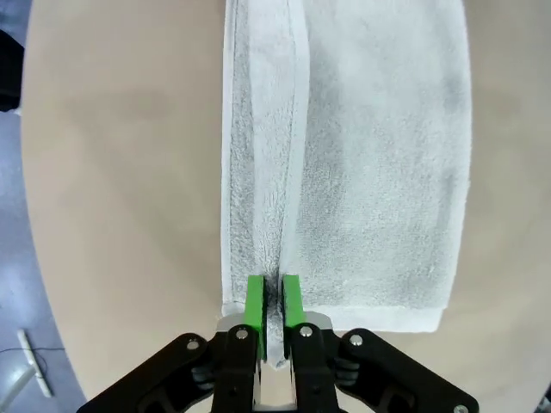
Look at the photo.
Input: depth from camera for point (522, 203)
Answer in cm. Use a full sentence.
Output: The camera sees point (522, 203) at a depth of 20.3 cm.
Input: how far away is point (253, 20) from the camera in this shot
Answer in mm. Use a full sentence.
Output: Relative to the camera, point (253, 20) sits at a depth of 162 mm.
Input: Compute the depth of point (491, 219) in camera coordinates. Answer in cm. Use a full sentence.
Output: Measured from the camera, point (491, 219) is 20.5 cm away.
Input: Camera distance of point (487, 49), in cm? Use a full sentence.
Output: From where the picture was taken, point (487, 49) is about 17.5 cm away.
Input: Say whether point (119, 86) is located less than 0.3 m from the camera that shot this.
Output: yes
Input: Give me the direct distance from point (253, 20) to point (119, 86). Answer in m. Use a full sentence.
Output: A string stretched from point (253, 20) to point (119, 86) would measure 0.097 m.
